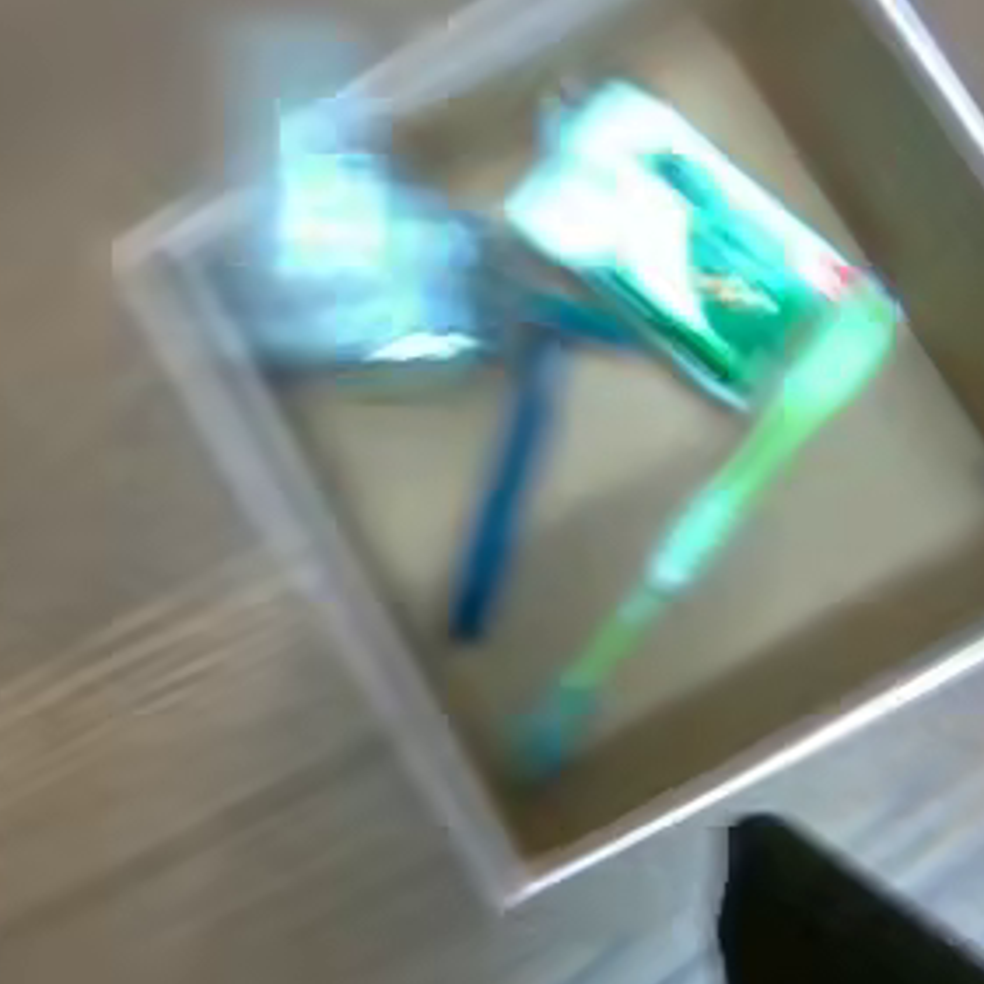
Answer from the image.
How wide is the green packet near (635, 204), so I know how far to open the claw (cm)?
About 5 cm.
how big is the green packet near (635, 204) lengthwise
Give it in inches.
It comes to about 4 in.
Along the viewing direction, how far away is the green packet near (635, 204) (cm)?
About 34 cm.
